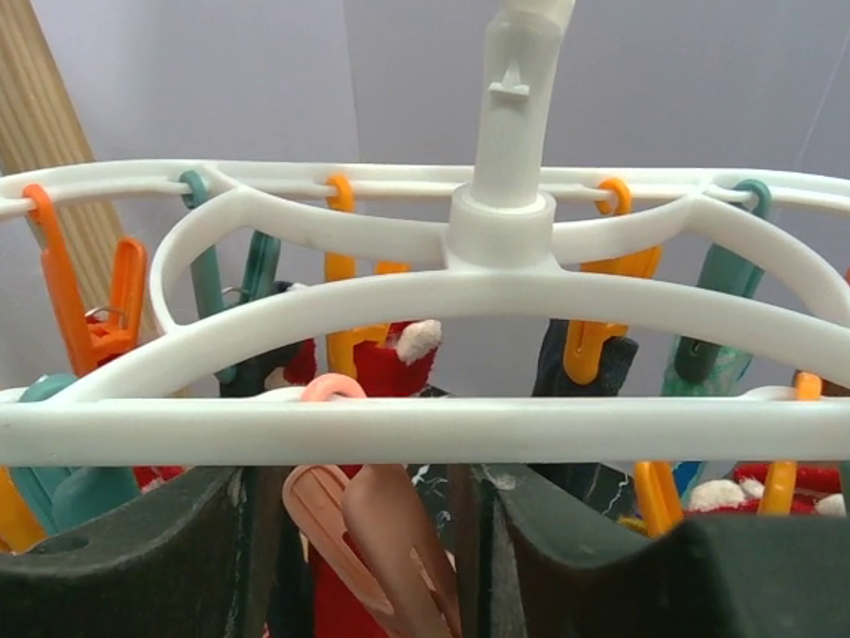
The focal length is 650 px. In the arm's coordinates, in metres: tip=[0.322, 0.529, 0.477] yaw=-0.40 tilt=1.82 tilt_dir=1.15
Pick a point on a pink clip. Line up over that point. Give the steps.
Pink clip: at (360, 516)
Where the gripper would land: (365, 427)
Offset right in the image ≈ 0.000 m
Offset up in the image ≈ -0.025 m
Image right, in the arm's axes = (cos(yaw), sin(yaw)) = (cos(-0.40), sin(-0.40)) = (0.921, -0.389)
Image up, in the arm's axes = (-sin(yaw), cos(yaw)) = (0.389, 0.921)
Move = offset right × image right + offset up × image up = 0.000 × (0.921, -0.389) + (-0.025) × (0.389, 0.921) = (-0.010, -0.023) m
New position = tip + move = (0.322, 0.529) + (-0.010, -0.023) = (0.312, 0.506) m
Length of the move = √((-0.010)² + (-0.023)²) = 0.025 m
Lined up already (within 0.02 m)? 0.025 ≥ 0.02, so no
